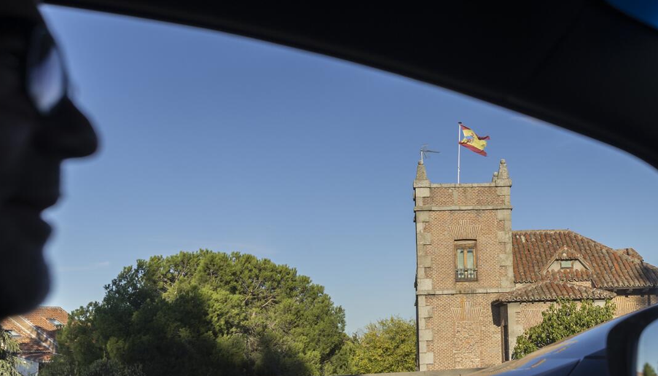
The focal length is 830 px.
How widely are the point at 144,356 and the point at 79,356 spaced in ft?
5.34

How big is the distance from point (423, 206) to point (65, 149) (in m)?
8.52

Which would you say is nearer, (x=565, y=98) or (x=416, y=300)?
(x=565, y=98)

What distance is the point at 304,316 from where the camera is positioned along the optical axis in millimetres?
13419

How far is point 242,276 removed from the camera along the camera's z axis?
1287 cm

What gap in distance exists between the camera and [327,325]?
13.4 metres

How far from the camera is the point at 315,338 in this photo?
1291 cm

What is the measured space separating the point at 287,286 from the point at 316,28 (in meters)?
12.2

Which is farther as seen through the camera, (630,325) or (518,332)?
(518,332)

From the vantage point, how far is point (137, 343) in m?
6.51

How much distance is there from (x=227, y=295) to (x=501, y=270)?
3.55m

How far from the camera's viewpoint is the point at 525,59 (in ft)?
6.45

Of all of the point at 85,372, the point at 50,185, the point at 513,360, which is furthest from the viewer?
the point at 85,372

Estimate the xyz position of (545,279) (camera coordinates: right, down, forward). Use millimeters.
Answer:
(2721, 1146, 10288)

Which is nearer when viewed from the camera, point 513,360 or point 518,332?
point 513,360

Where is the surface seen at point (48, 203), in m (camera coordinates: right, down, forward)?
(-0.32, 0.02, 1.00)

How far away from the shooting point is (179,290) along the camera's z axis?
9263 mm

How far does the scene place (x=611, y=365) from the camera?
2529 millimetres

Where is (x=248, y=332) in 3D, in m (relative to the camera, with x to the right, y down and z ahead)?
(-1.05, 1.91, 11.37)

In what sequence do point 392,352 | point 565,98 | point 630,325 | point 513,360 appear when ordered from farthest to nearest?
1. point 392,352
2. point 513,360
3. point 630,325
4. point 565,98

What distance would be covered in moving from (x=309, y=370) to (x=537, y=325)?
14.4ft

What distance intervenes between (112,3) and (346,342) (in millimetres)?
10273

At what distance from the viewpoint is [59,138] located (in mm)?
1052
